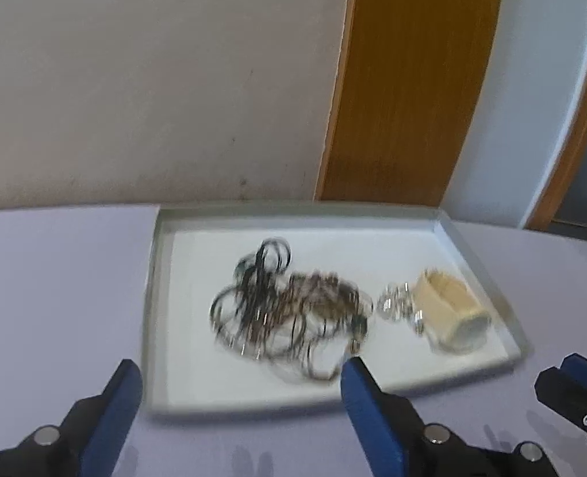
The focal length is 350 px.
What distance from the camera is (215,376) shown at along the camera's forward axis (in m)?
0.210

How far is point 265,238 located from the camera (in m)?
0.327

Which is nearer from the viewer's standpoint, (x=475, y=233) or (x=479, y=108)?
(x=479, y=108)

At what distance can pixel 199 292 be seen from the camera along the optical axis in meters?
0.263

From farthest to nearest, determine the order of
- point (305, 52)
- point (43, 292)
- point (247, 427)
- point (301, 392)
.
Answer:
point (305, 52) > point (43, 292) > point (301, 392) > point (247, 427)

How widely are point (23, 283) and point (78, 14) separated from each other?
0.831 feet

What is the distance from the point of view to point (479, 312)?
0.237 m

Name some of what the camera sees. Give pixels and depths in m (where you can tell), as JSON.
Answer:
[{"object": "small silver chain", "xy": [399, 304]}, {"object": "grey tray", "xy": [152, 304], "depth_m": 0.229}, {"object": "cream bracelet", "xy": [453, 311]}]

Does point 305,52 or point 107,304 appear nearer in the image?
point 107,304

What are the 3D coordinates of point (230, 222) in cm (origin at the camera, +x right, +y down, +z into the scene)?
(-5.7, -1.5, 32.3)

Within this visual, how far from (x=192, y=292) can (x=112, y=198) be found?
0.185 meters

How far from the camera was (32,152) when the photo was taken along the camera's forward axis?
0.302 metres

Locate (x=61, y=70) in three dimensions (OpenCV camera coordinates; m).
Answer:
(-0.215, -0.173, 0.261)

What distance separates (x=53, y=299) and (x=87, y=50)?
23.1 centimetres

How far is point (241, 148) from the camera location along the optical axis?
0.359m

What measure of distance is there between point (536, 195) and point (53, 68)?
25.34 inches

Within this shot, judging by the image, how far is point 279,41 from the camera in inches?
11.51

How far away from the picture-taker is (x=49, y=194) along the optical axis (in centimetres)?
33.8
